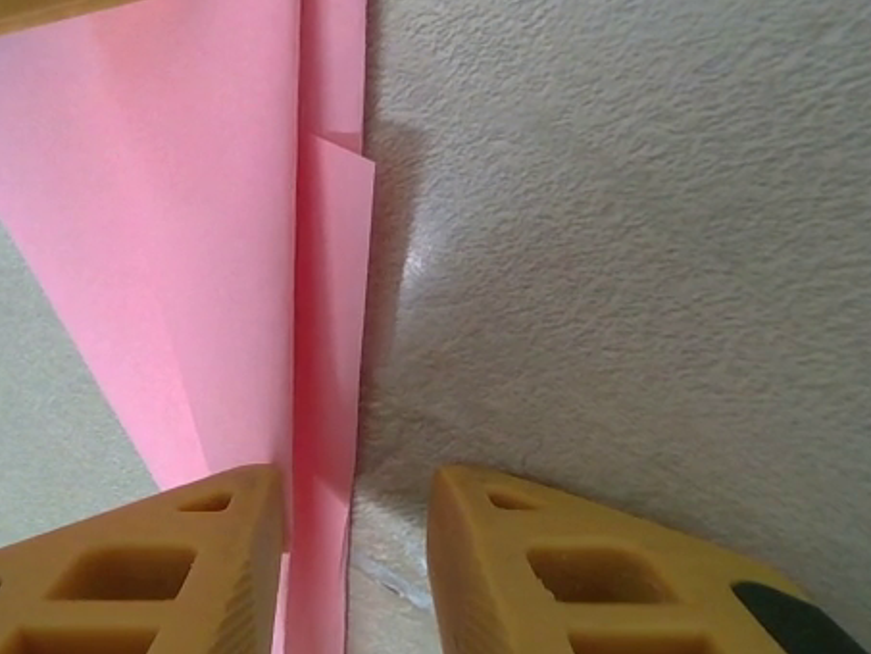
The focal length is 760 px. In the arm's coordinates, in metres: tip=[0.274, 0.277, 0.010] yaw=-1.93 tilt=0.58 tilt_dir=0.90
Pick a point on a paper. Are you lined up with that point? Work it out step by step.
Paper: pixel (124, 135)
Where the gripper would land: (380, 481)
Gap right in the picture: about -0.040 m
Gap up in the picture: about 0.041 m
Picture right, in the arm's axes = (cos(yaw), sin(yaw)) = (cos(-1.93), sin(-1.93)) = (-0.352, -0.936)
Picture up, in the arm's axes = (-sin(yaw), cos(yaw)) = (0.936, -0.352)
Move = gap right * picture right + gap up * picture up = -0.040 * (-0.352, -0.936) + 0.041 * (0.936, -0.352) = (0.052, 0.023) m
New position = tip + move = (0.274, 0.277) + (0.052, 0.023) = (0.326, 0.300) m
Distance to move = sqrt(0.052^2 + 0.023^2) = 0.057 m
Lined up (within 0.02 m)? 0.057 >= 0.02, so no
